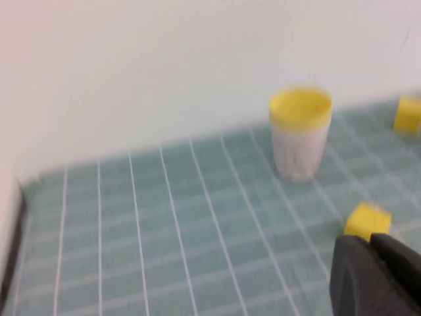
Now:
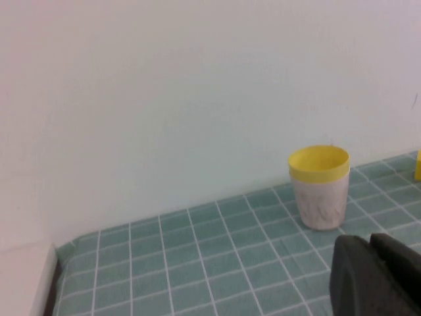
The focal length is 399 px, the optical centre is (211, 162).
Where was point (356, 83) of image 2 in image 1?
[346, 23]
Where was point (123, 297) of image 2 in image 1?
[91, 240]
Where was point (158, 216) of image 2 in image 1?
[128, 156]
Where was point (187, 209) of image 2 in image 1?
[160, 150]
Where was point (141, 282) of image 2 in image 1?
[110, 226]
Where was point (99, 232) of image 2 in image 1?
[65, 171]
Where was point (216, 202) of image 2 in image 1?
[190, 143]
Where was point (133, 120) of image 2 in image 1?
[101, 52]
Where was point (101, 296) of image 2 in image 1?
[68, 238]
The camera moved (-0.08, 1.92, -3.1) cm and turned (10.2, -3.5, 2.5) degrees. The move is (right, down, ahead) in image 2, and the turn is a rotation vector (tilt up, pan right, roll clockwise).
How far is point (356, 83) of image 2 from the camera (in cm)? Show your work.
Match in image 1: (346, 23)
Lens distortion: small
Without the rotation = (346, 23) rotated by (-10.2, 3.5, -2.5) degrees = (362, 91)
Parallax in y = 91 - 83 = 8 px, too small to triangulate
Depth by eye: about 64.5 cm
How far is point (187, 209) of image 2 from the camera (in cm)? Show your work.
Match in image 1: (160, 150)
Lens distortion: small
Without the rotation = (160, 150) rotated by (-10.2, 3.5, -2.5) degrees = (185, 223)
Parallax in y = 223 - 209 = 14 px
Pixels from centre = 223 - 162 = 61 px
Depth = (focal length * move down - pixels from centre * move ahead) / parallax = (399 * 1.92 - 61 * (-3.1)) / 14 = (766.08 - (-189.1)) / 14 = 955.18 / 14 = 68.2 cm
